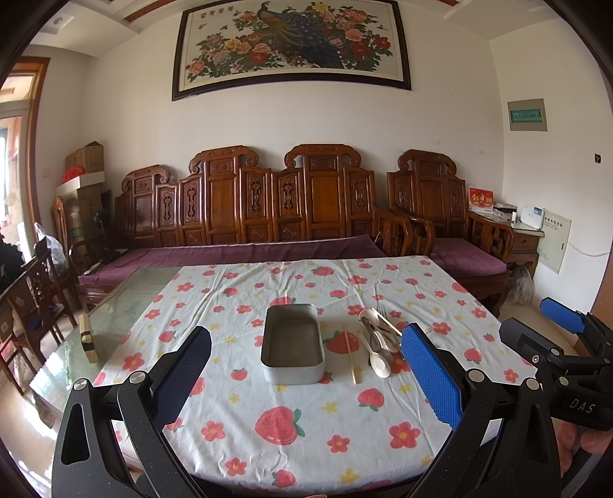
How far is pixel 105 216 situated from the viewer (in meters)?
1.31

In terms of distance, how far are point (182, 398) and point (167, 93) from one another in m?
2.07

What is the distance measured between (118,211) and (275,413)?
2.02 m

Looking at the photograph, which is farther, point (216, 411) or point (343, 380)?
point (343, 380)

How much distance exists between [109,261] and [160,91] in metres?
1.37

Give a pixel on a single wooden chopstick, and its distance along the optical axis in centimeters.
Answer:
[349,354], 47.8 centimeters

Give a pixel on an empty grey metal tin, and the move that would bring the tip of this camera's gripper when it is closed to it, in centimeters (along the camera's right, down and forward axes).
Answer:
[293, 343], offset (-2.8, 15.5, 38.7)

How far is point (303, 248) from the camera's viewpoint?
138.9 cm

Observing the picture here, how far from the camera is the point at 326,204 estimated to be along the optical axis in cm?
153.2

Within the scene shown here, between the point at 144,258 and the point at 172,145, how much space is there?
2.832ft

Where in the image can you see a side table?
(525, 234)

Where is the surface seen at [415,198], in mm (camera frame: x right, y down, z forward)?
(789, -446, 1524)

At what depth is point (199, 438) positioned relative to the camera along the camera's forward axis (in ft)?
0.92

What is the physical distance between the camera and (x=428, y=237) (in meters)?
1.02

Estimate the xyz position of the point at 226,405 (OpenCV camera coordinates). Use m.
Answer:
(-0.146, 0.265, 0.356)

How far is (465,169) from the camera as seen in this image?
4.918ft

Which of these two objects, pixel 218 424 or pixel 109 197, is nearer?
pixel 218 424

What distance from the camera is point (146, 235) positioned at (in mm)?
1539

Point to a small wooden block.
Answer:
[87,337]

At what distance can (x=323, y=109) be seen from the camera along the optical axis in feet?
4.54

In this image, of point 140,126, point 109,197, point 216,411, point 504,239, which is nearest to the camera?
point 216,411

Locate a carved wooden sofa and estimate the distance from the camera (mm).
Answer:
[249, 215], 1535 mm
